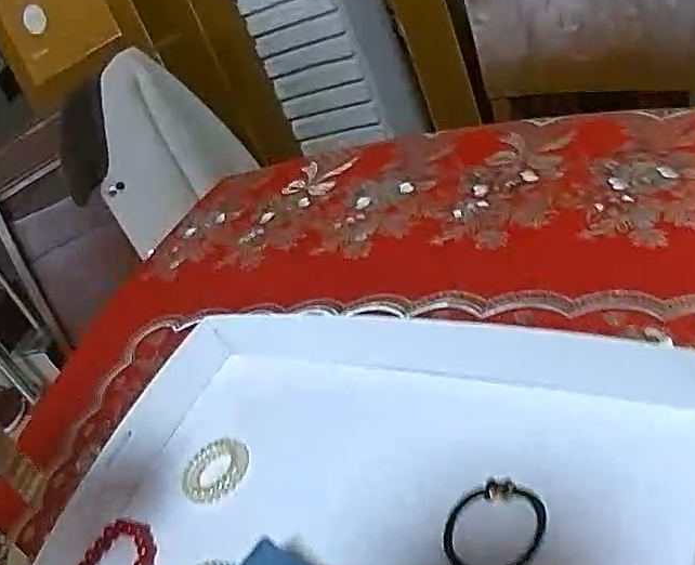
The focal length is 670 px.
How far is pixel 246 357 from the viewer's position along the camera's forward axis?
44.3cm

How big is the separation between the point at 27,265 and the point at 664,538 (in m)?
1.156

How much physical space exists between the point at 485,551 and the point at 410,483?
0.057m

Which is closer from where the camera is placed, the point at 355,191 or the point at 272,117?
the point at 355,191

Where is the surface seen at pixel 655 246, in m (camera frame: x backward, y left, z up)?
(-0.376, -0.182, 0.029)

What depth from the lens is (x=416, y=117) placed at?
1.308 m

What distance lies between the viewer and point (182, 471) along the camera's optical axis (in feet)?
1.254

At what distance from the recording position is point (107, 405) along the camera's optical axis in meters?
0.487

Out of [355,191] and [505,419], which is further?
[355,191]

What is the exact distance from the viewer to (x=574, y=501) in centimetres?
25.8

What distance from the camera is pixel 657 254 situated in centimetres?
36.8

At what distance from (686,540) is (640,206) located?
255 mm

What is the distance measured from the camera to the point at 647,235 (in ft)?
1.267

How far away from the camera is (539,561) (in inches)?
9.53

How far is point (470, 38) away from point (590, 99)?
21.9cm

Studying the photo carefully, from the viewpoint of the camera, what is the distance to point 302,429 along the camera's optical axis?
364mm

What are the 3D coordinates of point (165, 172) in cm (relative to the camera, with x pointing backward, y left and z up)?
(-96.3, 27.2, 17.2)

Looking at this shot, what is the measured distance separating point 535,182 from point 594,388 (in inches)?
8.92

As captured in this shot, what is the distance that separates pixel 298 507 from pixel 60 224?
91.6 cm

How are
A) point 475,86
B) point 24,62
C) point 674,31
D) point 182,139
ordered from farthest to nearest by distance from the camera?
point 24,62 > point 475,86 > point 182,139 > point 674,31

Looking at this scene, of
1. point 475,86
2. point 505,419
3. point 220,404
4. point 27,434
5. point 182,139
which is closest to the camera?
point 505,419

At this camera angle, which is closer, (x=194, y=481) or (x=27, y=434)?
(x=194, y=481)

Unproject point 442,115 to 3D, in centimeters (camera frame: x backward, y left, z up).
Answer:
(-113.9, -14.9, 29.5)
